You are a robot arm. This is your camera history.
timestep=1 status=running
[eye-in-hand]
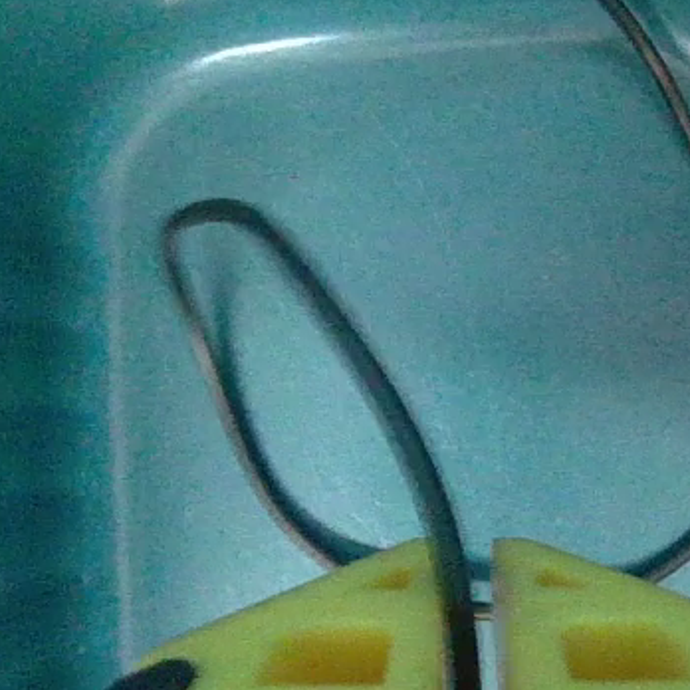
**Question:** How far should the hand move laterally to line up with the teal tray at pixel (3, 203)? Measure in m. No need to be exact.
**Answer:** Left: 0.08m.

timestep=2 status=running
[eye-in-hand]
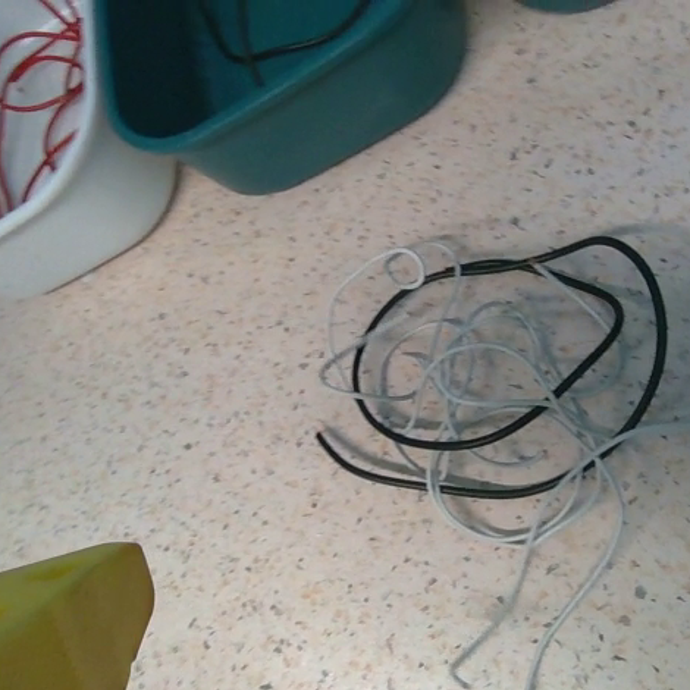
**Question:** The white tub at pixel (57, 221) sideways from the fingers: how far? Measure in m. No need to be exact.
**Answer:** Left: 0.18m.

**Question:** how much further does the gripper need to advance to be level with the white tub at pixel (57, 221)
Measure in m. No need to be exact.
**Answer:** 0.20m.

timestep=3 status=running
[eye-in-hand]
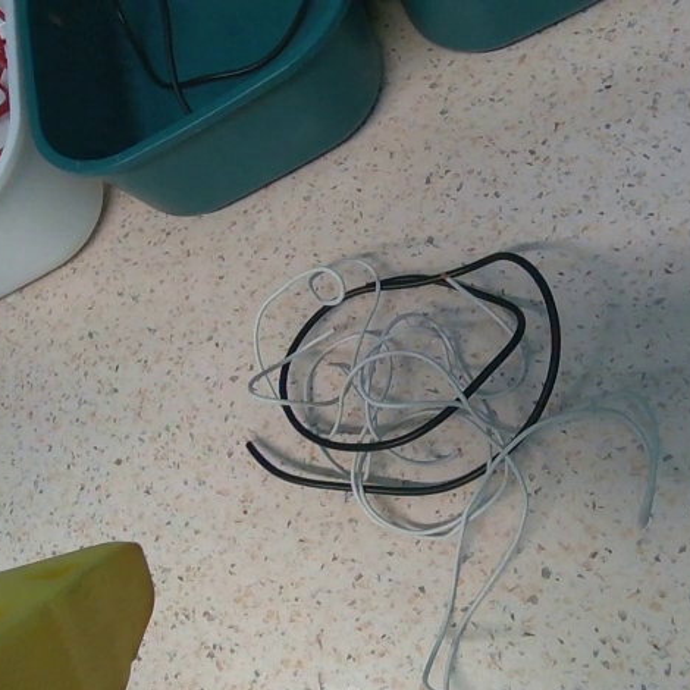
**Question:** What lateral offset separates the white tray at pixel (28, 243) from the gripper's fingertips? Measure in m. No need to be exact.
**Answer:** Left: 0.20m.

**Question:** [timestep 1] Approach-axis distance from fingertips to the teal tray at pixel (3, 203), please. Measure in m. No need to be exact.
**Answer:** 0.05m.

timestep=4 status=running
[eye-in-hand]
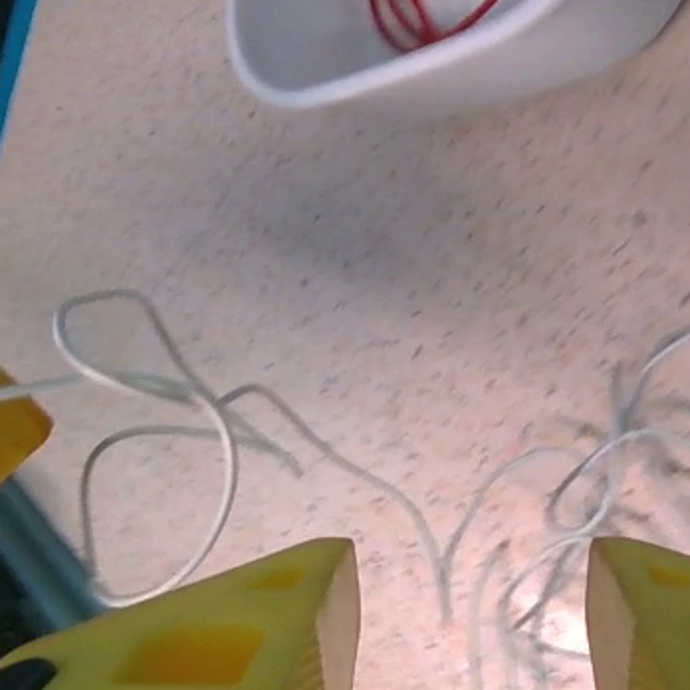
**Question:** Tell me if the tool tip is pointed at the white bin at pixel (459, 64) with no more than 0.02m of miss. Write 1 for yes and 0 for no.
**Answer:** 0

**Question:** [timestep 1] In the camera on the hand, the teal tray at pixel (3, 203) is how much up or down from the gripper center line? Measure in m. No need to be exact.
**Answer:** Up: 0.03m.

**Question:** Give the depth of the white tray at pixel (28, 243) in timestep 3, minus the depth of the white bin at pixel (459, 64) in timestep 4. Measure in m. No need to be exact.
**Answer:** 0.08m.

